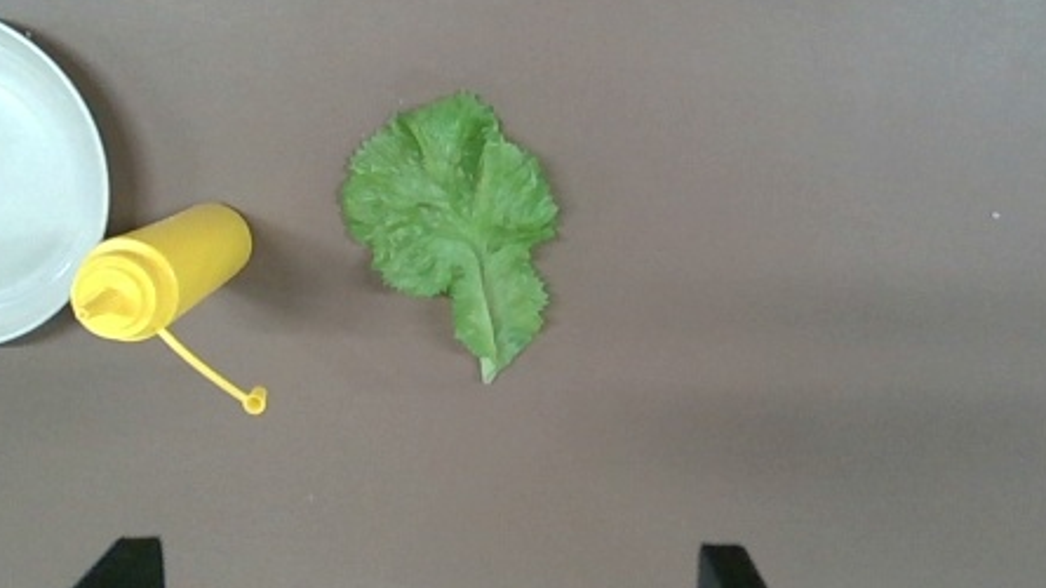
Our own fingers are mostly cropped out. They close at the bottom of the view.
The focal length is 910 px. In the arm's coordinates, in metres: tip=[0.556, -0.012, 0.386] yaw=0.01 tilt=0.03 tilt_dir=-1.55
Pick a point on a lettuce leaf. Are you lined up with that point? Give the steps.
Lettuce leaf: at (450, 205)
Spot straight below the gripper: (474, 244)
Offset right in the picture ≈ -0.014 m
Offset up in the picture ≈ 0.023 m
Picture right, in the arm's axes = (cos(yaw), sin(yaw)) = (cos(0.01), sin(0.01)) = (1.000, 0.010)
Picture up, in the arm's axes = (-sin(yaw), cos(yaw)) = (-0.010, 1.000)
Move = offset right * picture right + offset up * picture up = -0.014 * (1.000, 0.010) + 0.023 * (-0.010, 1.000) = (-0.014, 0.023) m
Target = tip + move = (0.556, -0.012) + (-0.014, 0.023) = (0.542, 0.011) m
Distance to move = sqrt((-0.014)^2 + 0.023^2) = 0.027 m
Lined up (within 0.02 m)? 0.027 >= 0.02, so no
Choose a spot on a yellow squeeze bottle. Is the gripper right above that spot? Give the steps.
Yellow squeeze bottle: at (156, 271)
Spot straight below the gripper: (474, 244)
Offset right in the picture ≈ -0.139 m
Offset up in the picture ≈ 0.009 m (measured parallel to the ground, though from here the point appears below the landing spot)
Picture right, in the arm's axes = (cos(yaw), sin(yaw)) = (cos(0.01), sin(0.01)) = (1.000, 0.010)
Picture up, in the arm's axes = (-sin(yaw), cos(yaw)) = (-0.010, 1.000)
Move = offset right * picture right + offset up * picture up = -0.139 * (1.000, 0.010) + 0.009 * (-0.010, 1.000) = (-0.139, 0.008) m
Target = tip + move = (0.556, -0.012) + (-0.139, 0.008) = (0.417, -0.004) m
Distance to move = sqrt((-0.139)^2 + 0.008^2) = 0.139 m
Lined up (within 0.02 m)? 0.139 >= 0.02, so no
